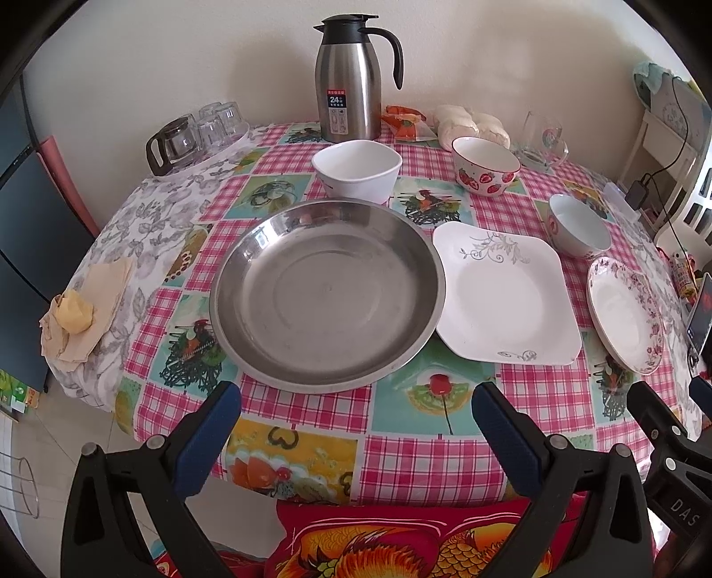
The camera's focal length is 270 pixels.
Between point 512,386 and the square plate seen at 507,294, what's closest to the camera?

point 512,386

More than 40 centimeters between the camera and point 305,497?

no

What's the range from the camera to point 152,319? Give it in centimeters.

28.3 centimeters

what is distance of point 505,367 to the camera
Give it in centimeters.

23.8 centimeters

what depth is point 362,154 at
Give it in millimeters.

366 millimeters

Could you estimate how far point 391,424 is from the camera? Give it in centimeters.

21.6 centimeters

